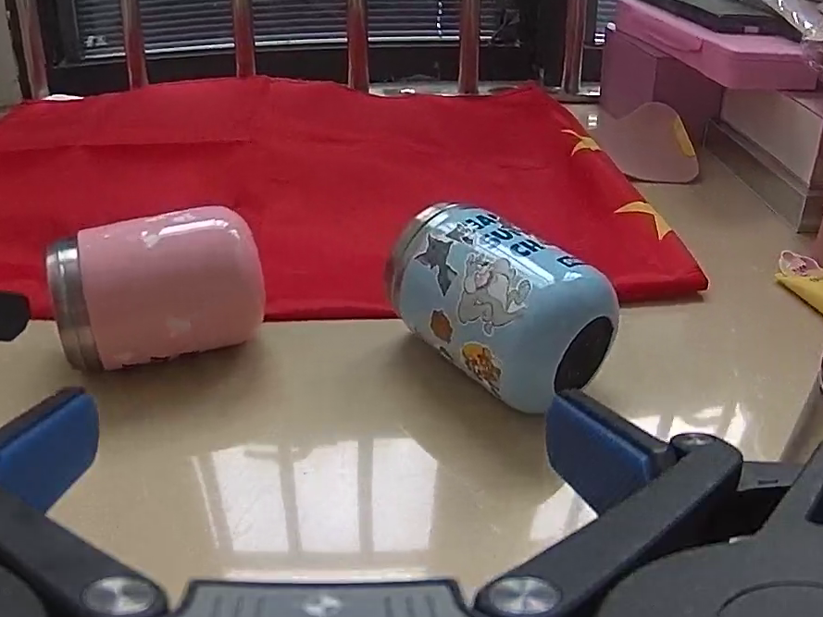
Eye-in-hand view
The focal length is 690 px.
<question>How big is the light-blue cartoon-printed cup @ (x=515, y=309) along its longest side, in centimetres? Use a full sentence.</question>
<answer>A ruler laid along the light-blue cartoon-printed cup @ (x=515, y=309) would read about 12.6 centimetres.</answer>
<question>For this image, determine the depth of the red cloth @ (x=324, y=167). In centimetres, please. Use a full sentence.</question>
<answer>The z-distance from the camera to the red cloth @ (x=324, y=167) is 55.6 centimetres.</answer>
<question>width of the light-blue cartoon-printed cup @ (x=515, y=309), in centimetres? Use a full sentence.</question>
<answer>The true width of the light-blue cartoon-printed cup @ (x=515, y=309) is 7.4 centimetres.</answer>
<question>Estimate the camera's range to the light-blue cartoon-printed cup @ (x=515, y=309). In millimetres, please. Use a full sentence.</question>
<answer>The camera is separated from the light-blue cartoon-printed cup @ (x=515, y=309) by 310 millimetres.</answer>
